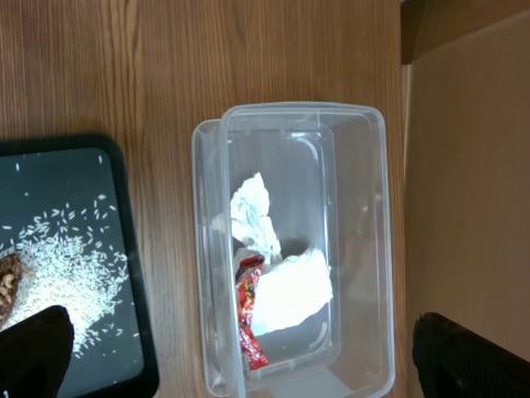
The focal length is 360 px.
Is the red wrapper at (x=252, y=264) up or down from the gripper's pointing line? Down
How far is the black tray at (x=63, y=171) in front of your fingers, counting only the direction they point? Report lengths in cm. ~25.7 cm
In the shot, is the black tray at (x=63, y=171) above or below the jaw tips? Above
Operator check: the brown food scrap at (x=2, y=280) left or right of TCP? Left
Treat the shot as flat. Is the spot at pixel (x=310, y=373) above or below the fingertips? Below
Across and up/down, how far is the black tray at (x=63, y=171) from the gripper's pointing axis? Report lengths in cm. Left by 18.0 cm and down by 5.8 cm
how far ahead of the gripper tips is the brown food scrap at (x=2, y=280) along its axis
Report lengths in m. ~0.183 m
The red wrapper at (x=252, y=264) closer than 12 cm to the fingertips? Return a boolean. False
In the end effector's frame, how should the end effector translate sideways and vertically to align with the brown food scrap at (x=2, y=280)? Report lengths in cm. Left by 21.8 cm and down by 13.3 cm
